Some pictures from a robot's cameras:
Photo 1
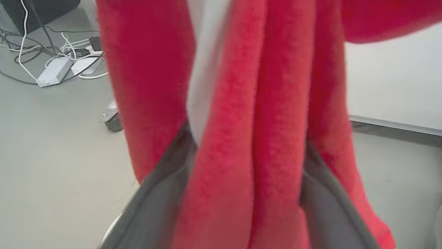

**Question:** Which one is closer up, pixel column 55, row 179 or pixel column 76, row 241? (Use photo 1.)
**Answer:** pixel column 76, row 241

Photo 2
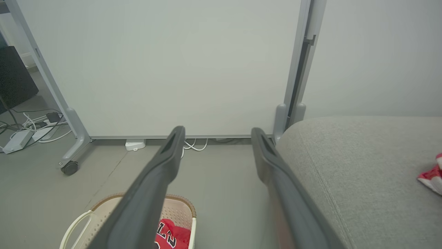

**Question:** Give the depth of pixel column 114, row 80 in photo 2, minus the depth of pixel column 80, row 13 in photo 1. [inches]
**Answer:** -43.4 in

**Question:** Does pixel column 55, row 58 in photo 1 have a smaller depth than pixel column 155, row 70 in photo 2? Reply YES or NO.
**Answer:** NO

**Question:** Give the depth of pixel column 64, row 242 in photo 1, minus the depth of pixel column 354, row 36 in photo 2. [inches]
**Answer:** 3.2 in

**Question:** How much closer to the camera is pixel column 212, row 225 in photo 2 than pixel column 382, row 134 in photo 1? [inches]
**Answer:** 6.5 in

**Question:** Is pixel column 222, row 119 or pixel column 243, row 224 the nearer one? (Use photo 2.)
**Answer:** pixel column 243, row 224

